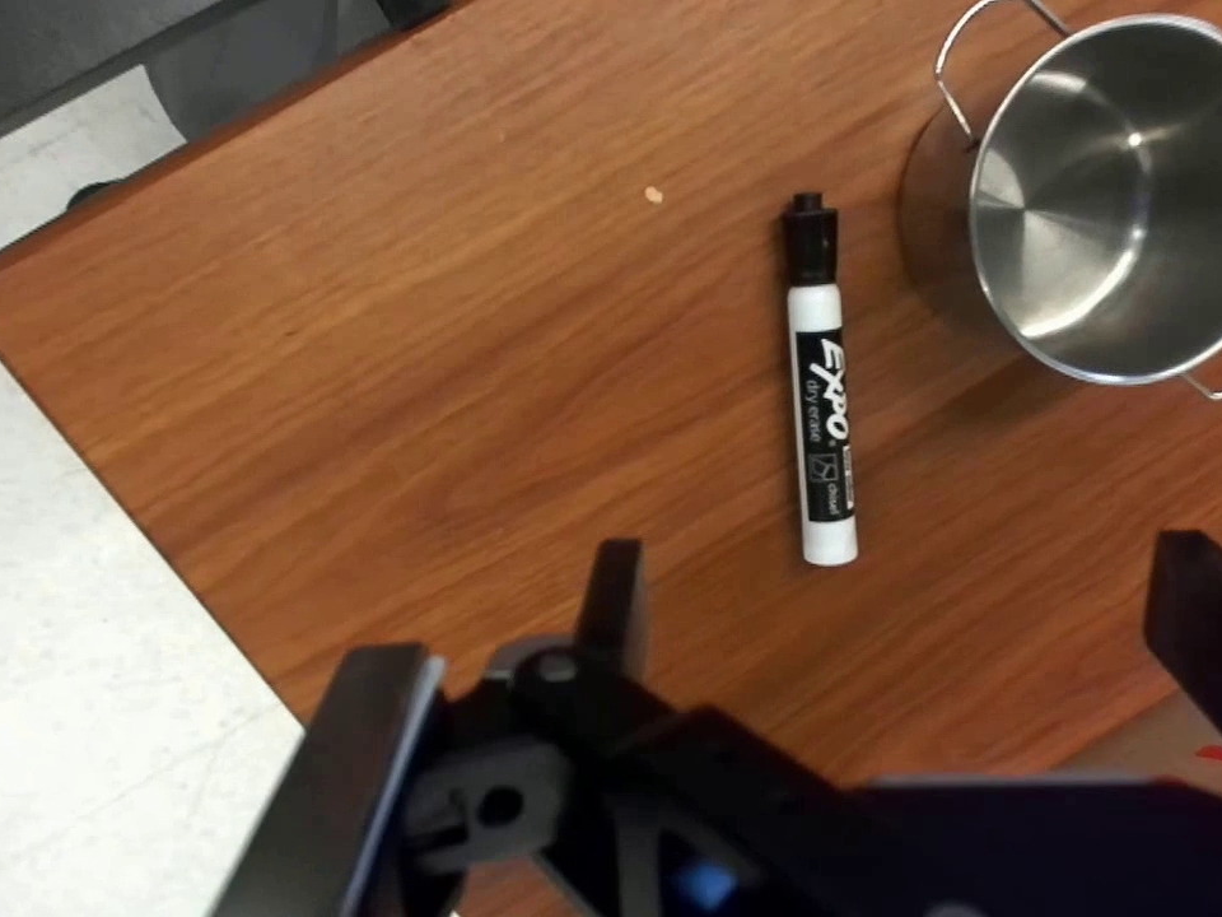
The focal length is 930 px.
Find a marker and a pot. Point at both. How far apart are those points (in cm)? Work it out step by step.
Marker: pixel (822, 395), depth ≈ 29.6 cm
Pot: pixel (1108, 256), depth ≈ 31.0 cm
Difference across the image ≈ 10.7 cm
Depth difference = 31.0 - 29.6 = 1.4 cm
Straight-line distance = √(difference across the image² + depth difference²) = √(10.7² + 1.4²) = 10.8 cm
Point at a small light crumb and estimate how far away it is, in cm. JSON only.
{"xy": [653, 195], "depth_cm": 28.9}
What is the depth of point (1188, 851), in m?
0.087
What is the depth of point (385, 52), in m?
0.266
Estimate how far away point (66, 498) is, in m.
0.947
